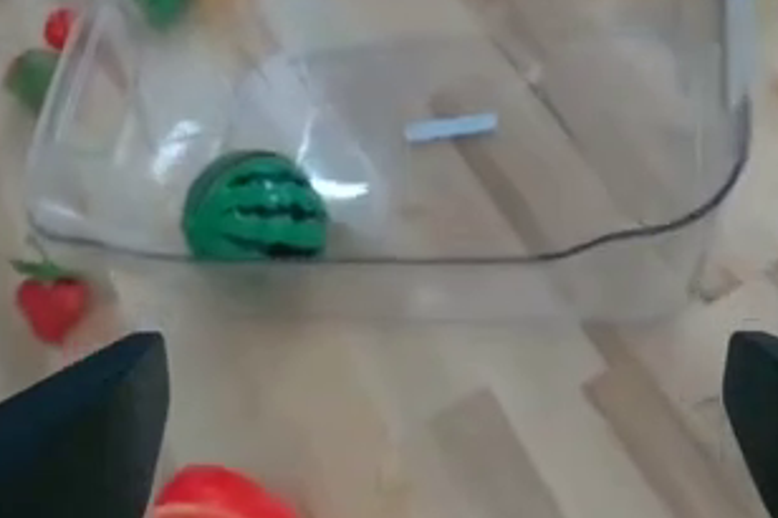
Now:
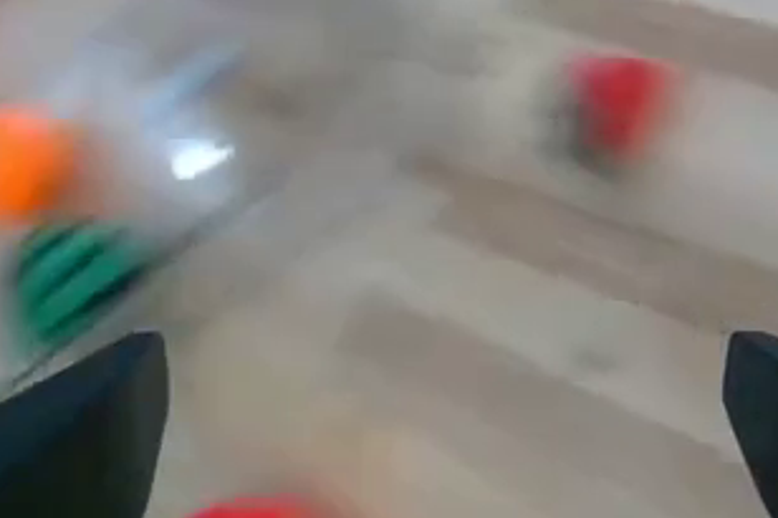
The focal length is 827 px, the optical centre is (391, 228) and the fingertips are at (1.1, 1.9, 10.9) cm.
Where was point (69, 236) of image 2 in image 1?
[289, 182]
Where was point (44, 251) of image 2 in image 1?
[263, 180]
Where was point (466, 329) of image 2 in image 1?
[546, 486]
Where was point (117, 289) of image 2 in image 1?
[294, 253]
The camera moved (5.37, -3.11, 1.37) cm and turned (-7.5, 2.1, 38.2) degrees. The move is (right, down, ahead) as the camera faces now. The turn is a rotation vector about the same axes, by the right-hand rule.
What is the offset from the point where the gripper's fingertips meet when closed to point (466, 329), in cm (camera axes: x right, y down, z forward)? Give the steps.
In image 1: (546, 486)
Lens distortion: small
Without the rotation = (546, 486) rotated by (7.5, -2.1, -38.2) degrees = (602, 242)
Disparity in x = 602 - 466 = 136 px
Pixels from centre = 602 - 391 = 211 px
Depth = (focal length · move right - pixels from centre · move ahead) / disparity = (827 · 5.37 - 211 · 1.37) / 136 = (4440.99 - 289.07) / 136 = 4151.92 / 136 = 30.5 cm
Right of the camera = (x - centre x) · depth / focal length = (466 - 391) · 30.5 / 827 = 2.8 cm
Down from the camera = (y - centre y) · depth / focal length = (329 - 228) · 30.5 / 827 = 3.7 cm
Offset = (right, down, depth) - fingertips = (2.8, 3.7, 30.5) - (1.1, 1.9, 10.9) = (1.7, 1.8, 19.6) cm
Between the fingers? no
